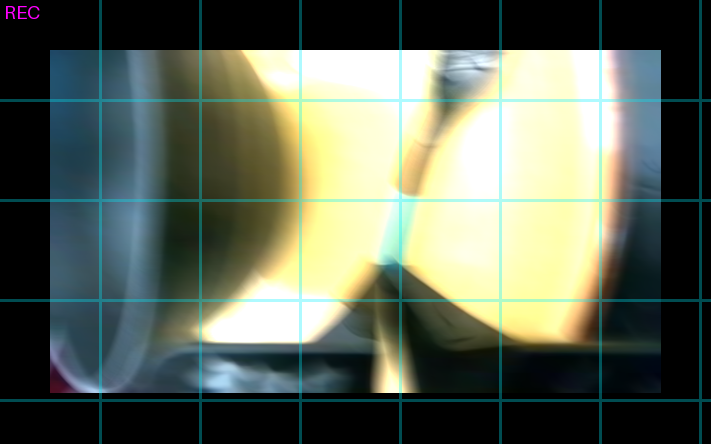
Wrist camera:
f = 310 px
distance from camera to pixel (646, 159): 7.5 cm
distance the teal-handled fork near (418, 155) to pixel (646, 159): 5.8 cm
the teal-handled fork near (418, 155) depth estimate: 10.1 cm
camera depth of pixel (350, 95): 11.7 cm
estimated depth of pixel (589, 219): 8.2 cm
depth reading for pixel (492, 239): 9.7 cm
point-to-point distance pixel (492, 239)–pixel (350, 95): 7.3 cm
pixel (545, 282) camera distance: 8.9 cm
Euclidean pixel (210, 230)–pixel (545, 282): 9.7 cm
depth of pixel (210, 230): 8.6 cm
